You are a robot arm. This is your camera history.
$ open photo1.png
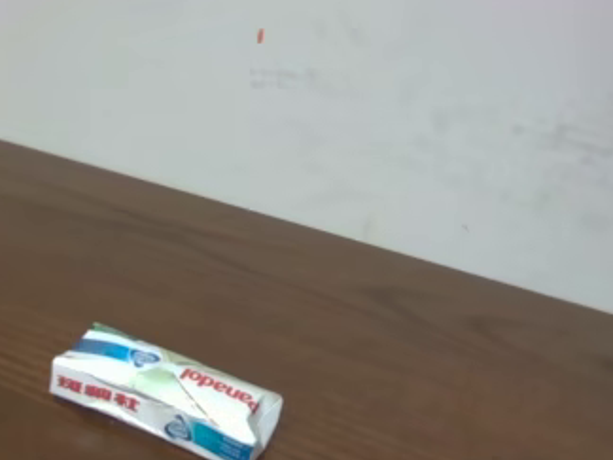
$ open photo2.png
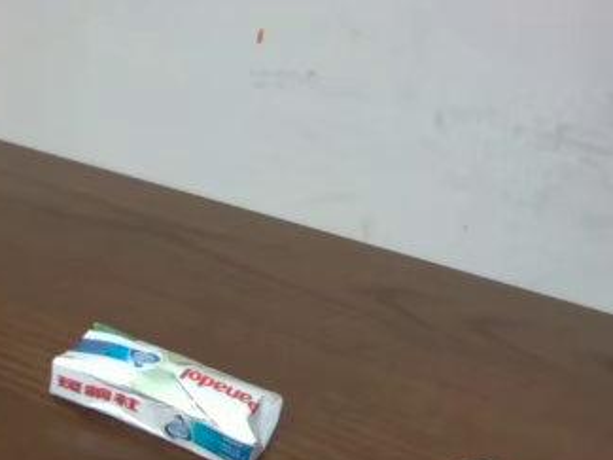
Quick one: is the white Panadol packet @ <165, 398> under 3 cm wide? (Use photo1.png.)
no
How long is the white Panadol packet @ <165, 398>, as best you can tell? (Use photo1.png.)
about 12.5 cm
